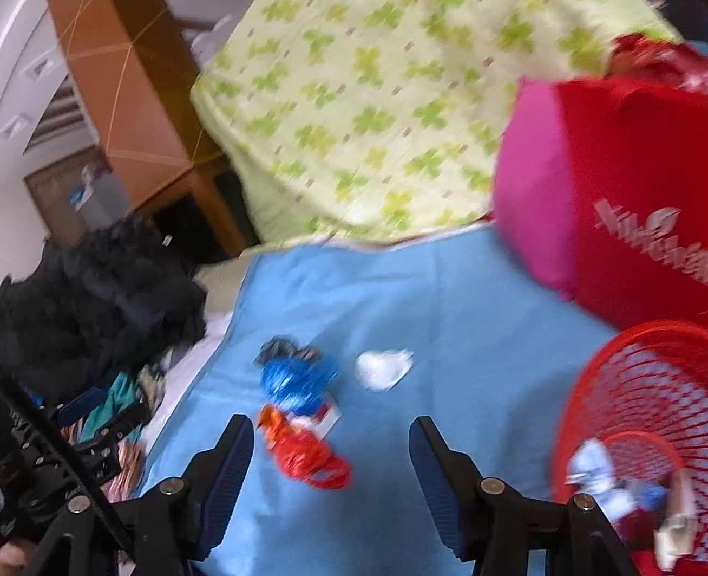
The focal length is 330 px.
the spot at pixel 432,151 distance from the spot at pixel 437,395 (mm) = 797
depth reading for the spot at pixel 95,177 (mm) = 3208
the spot at pixel 437,395 z distance from camera (mm) = 405
nearer item, the spot at pixel 105,285 vs the spot at pixel 385,560 = spot at pixel 385,560
range offset the spot at pixel 462,150 behind the spot at pixel 237,515 (mm) = 581
